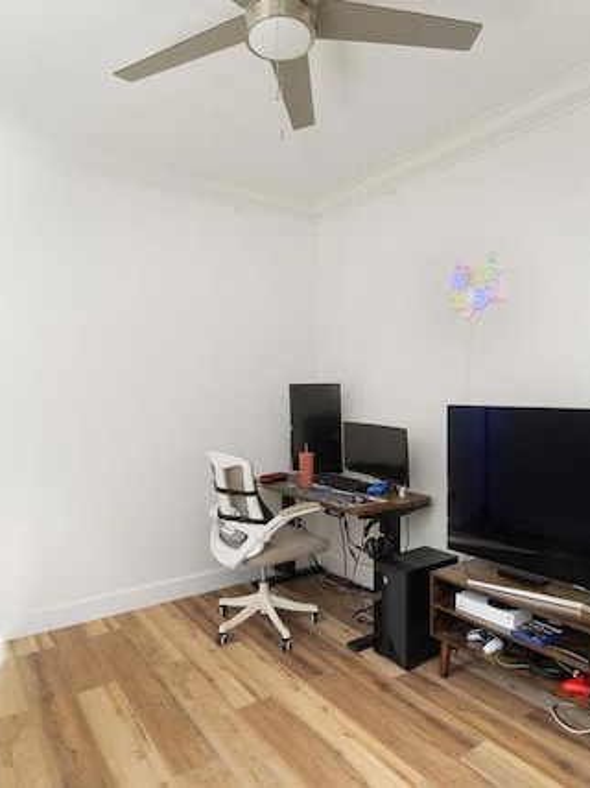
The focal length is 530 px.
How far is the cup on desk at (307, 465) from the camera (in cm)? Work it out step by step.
Edge pixels: (306, 448), (306, 488)
Actual span ≈ 26.1 cm
Span in pixels = 488 - 448 = 40 px
Depth = focal length * actual span / span in pixels = 530 * 26.1 / 40 = 345.8 cm
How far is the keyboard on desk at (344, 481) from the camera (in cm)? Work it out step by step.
Edge pixels: (315, 476), (367, 488)
Actual span ≈ 34.6 cm
Span in pixels = sqrt((367 - 315)^2 + (488 - 476)^2) = 53 px
Depth = focal length * actual span / span in pixels = 530 * 34.6 / 53 = 346.0 cm
